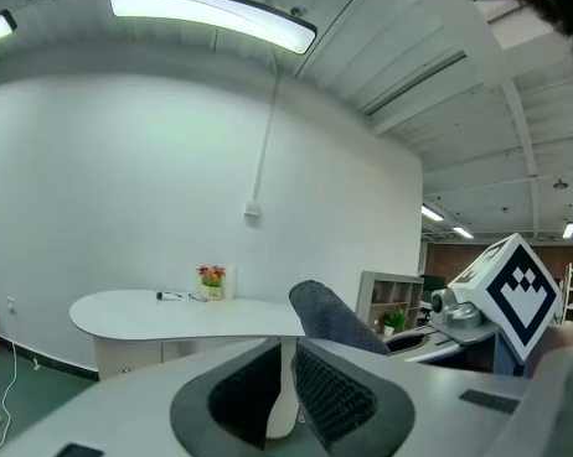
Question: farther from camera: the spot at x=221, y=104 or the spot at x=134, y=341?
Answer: spot at x=221, y=104

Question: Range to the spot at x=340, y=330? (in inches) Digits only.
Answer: 5.8

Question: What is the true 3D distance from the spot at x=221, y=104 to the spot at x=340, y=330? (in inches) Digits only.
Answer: 59.5

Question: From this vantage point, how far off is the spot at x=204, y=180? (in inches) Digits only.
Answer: 44.0

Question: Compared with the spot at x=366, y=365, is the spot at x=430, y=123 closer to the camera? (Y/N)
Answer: N

